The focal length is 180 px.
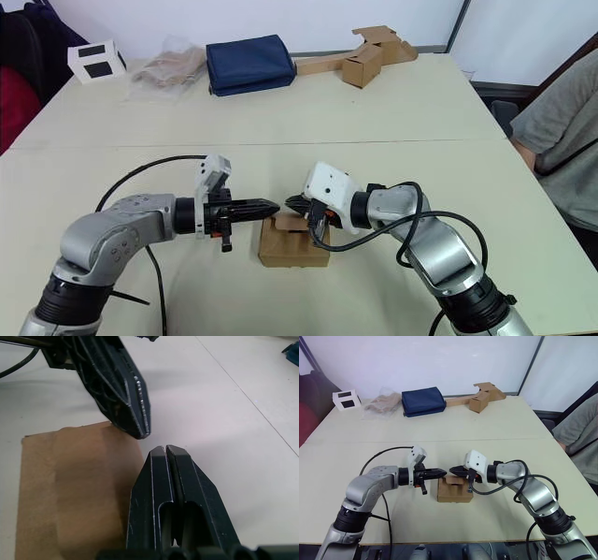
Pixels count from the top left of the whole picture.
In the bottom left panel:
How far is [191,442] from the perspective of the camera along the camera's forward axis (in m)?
0.20

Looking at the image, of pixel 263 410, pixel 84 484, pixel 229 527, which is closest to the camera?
pixel 229 527

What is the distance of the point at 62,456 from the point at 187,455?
6.2 centimetres

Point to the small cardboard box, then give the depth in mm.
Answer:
(70, 490), 81 mm

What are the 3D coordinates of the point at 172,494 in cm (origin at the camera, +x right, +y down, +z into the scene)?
(0.8, 1.6, 6.2)

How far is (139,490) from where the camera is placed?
6.4 cm

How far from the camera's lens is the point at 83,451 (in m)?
0.10

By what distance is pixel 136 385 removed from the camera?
0.323 feet

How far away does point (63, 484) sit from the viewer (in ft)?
0.27

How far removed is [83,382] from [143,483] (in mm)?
73

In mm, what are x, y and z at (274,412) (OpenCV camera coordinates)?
(184, -51, 265)

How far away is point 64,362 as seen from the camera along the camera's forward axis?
0.403 feet

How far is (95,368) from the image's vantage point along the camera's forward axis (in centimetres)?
9.5

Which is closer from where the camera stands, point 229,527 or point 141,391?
point 229,527

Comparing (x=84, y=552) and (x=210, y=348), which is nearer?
(x=84, y=552)

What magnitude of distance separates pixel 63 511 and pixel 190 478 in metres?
0.06

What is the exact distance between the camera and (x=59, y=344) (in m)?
0.11
